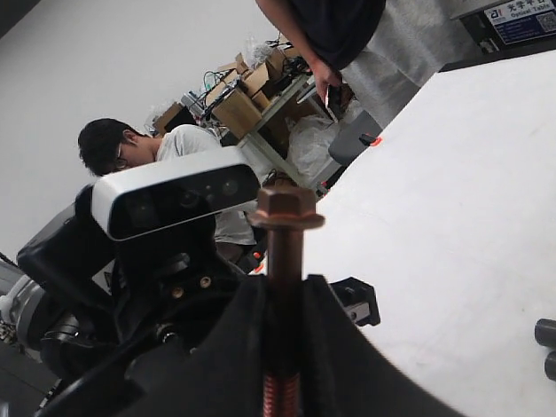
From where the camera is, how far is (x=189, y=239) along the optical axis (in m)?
0.202

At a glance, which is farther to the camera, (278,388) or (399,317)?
(399,317)

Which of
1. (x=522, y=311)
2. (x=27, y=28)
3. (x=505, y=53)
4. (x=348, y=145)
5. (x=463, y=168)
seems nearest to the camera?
(x=522, y=311)

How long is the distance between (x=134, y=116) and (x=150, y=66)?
311 mm

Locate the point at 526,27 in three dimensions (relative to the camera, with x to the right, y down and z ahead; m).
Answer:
(0.338, -0.246, 0.577)

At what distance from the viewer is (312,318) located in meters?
0.103

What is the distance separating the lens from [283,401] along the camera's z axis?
107mm

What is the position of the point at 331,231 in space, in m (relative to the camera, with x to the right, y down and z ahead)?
(0.077, 0.032, 0.624)

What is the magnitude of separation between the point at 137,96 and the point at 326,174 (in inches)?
55.48

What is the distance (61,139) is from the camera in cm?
255.3

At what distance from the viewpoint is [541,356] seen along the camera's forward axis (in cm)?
28.2

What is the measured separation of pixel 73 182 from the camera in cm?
259.8

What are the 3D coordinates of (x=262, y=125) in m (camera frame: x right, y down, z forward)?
(-0.062, -0.325, 1.693)

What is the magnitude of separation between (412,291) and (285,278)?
337 millimetres

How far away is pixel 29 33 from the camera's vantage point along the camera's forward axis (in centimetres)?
243.7

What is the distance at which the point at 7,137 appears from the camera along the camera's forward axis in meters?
2.510

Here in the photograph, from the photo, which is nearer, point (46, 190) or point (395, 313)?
point (395, 313)

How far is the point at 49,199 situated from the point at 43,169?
177 millimetres

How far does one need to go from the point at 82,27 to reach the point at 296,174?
1622mm

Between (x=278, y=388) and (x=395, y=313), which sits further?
(x=395, y=313)

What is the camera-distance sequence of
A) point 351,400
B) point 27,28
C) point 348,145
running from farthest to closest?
point 27,28, point 348,145, point 351,400

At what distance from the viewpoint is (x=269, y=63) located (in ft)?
5.859

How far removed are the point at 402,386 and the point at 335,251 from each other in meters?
0.501
